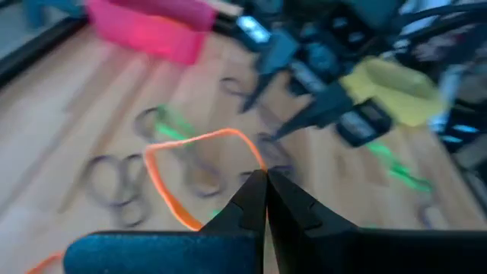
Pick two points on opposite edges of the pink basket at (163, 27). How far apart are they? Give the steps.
Actual size ≈ 17.9 cm
Edges: (97, 32), (208, 32)
Size in pixels = 208 − 97 = 111 px
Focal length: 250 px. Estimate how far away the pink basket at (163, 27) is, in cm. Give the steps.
Distance = focal length × actual size / size in pixels = 250 × 17.9 / 111 = 40.3 cm
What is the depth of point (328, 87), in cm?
21.7
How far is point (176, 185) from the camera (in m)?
0.28
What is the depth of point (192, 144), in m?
0.32
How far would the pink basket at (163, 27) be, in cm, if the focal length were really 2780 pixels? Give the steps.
Distance = focal length × actual size / size in pixels = 2780 × 17.9 / 111 = 448.3 cm
